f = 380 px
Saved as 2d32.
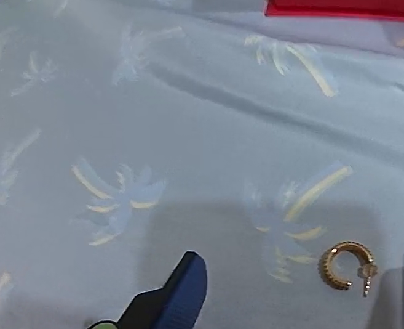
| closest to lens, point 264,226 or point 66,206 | point 264,226 |
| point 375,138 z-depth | 0.149 m |
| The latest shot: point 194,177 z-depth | 0.163 m |
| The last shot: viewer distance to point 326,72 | 0.173 m |
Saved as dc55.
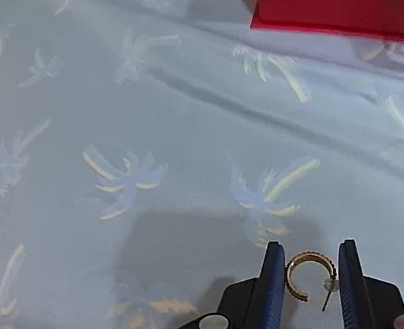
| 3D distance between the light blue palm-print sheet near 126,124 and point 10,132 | 0.090 m |
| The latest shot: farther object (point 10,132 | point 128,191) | point 10,132 |
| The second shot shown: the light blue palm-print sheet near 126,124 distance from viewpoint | 0.220 m |
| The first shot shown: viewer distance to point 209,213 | 0.152 m |
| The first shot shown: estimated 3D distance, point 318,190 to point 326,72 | 0.064 m |
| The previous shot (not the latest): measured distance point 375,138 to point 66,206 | 0.145 m |
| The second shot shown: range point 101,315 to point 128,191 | 0.065 m |
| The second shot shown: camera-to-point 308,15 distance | 0.238 m |
